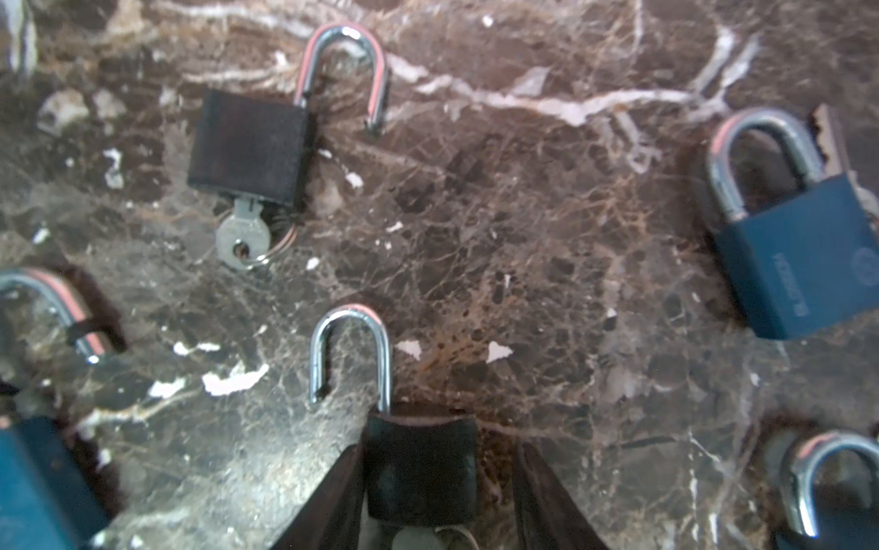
If a scanner moves across this frame left to right, which of the key located at (242, 232) or the dark-bodied padlock located at (798, 253) gets scanned earlier?
=> the key
Should someone who says the key located at (242, 232) appears left of the gripper in the wrist camera view be corrected?
=> no
If the gripper visits the dull dark padlock located at (252, 150) and then comes home, is the outward part of the trip rightward as seen from the wrist camera?
=> no
Which half of the frame is the better place to drop a tool that must not touch the dull dark padlock located at (252, 150), left or right?
=> right
Which side of the dark-bodied padlock located at (798, 253) would you tap to send it toward the middle of the picture, left or right?
=> right
